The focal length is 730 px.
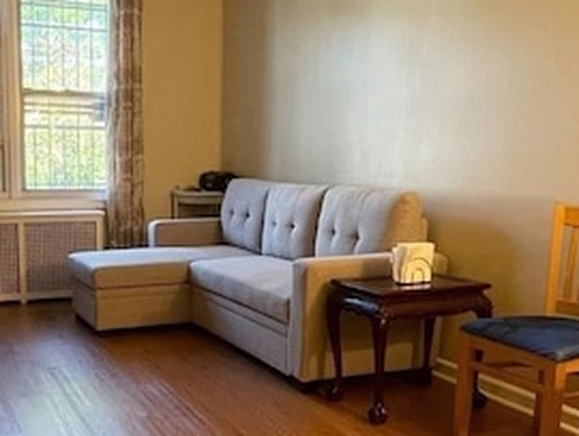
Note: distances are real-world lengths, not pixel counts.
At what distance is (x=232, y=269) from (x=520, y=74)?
5.54 feet

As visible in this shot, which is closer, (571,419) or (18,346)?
(571,419)

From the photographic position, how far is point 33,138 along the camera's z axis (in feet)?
17.4

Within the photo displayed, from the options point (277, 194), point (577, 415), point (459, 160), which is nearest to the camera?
point (577, 415)

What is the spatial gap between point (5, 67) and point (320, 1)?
7.46 ft

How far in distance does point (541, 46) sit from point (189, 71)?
3211mm

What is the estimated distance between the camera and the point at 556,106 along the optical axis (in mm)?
3133

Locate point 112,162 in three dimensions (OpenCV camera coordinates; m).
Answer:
(-1.34, -0.42, 5.42)

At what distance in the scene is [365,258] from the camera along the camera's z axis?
11.2ft

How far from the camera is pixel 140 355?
3.84 meters

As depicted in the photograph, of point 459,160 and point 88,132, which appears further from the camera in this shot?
point 88,132

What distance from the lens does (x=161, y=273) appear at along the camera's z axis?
4.28 m

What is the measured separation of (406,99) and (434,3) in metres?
0.48

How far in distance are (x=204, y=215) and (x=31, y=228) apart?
1372mm

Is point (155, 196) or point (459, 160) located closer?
point (459, 160)

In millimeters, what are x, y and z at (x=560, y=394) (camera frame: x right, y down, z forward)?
(857, 573, 2480)

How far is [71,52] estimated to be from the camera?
543cm

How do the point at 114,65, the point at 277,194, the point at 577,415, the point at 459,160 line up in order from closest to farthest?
the point at 577,415, the point at 459,160, the point at 277,194, the point at 114,65

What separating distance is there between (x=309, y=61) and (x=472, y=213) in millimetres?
1714

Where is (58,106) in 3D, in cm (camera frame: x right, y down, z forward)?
(-174, -84, 540)

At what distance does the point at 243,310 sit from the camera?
3786mm

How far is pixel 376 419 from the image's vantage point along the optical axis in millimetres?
3014

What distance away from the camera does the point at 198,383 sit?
3.41m
